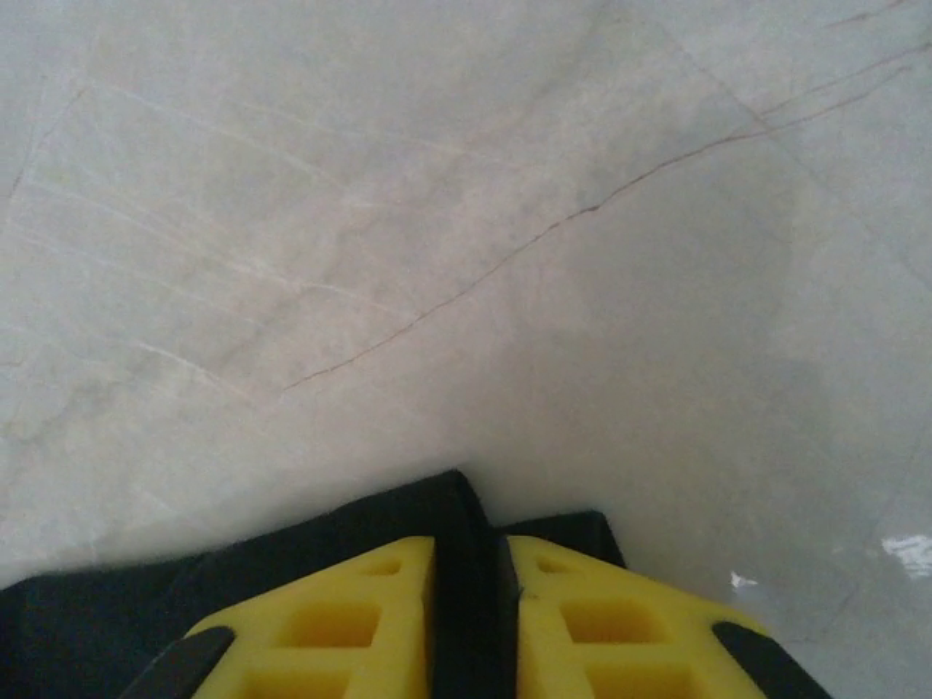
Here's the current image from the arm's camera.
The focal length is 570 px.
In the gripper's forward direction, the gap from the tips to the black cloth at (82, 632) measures 25 millimetres.
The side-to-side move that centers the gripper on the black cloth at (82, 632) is 93 millimetres left.
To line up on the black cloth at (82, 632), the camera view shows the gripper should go down.
